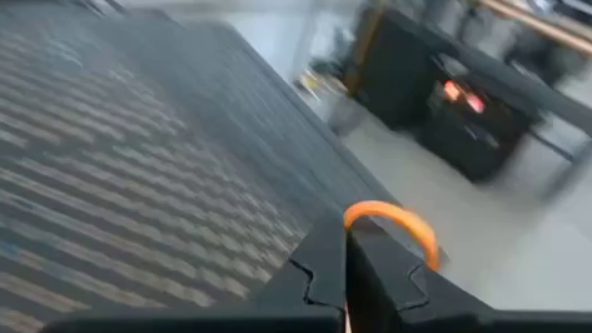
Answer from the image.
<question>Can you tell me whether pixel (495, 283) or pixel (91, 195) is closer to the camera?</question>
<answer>Pixel (495, 283) and pixel (91, 195) differ in depth, and the closer of them is pixel (91, 195).</answer>
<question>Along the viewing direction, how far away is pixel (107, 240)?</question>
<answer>From the viewpoint of this photo, pixel (107, 240) is 33.9 centimetres away.</answer>
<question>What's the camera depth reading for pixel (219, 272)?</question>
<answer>The range from the camera to pixel (219, 272) is 34.7 centimetres.</answer>
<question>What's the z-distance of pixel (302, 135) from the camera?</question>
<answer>From the lens, pixel (302, 135) is about 55.1 centimetres away.</answer>
